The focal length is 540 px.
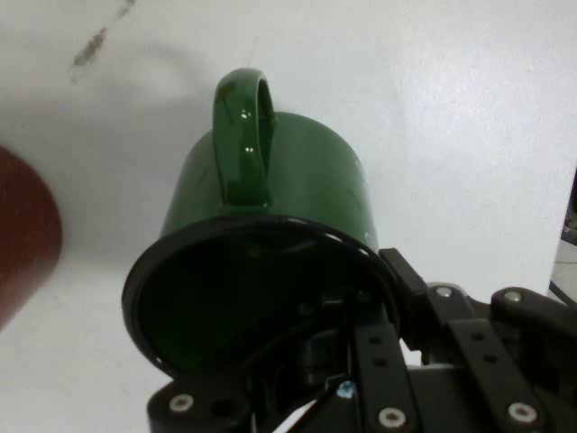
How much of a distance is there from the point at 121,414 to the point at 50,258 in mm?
104

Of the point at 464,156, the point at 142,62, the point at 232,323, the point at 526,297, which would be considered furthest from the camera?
the point at 464,156

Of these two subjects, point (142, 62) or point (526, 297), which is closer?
point (526, 297)

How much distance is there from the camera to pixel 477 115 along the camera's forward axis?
0.266 m

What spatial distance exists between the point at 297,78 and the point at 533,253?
0.156 metres

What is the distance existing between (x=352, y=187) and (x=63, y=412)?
0.725ft

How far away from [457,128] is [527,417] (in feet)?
0.648

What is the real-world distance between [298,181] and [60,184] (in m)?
0.149

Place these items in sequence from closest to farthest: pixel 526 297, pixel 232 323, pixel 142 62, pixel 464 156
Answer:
1. pixel 526 297
2. pixel 232 323
3. pixel 142 62
4. pixel 464 156

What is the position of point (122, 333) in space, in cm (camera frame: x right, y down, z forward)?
(-8.8, 6.2, 28.9)

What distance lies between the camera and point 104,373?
29.6cm

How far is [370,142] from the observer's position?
267 millimetres

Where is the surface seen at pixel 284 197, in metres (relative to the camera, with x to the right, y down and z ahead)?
(-0.001, -0.005, 0.154)

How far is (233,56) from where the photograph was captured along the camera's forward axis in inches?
9.86

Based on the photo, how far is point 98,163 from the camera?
0.856 feet

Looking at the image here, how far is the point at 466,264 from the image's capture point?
0.956ft

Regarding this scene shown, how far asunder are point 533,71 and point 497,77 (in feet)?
0.057

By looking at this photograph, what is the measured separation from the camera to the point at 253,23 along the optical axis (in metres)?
0.247

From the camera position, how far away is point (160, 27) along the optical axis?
24.5cm

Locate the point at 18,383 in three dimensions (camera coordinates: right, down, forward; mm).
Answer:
(-145, 90, 296)

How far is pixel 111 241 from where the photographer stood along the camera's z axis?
0.273m

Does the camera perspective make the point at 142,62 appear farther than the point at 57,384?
No
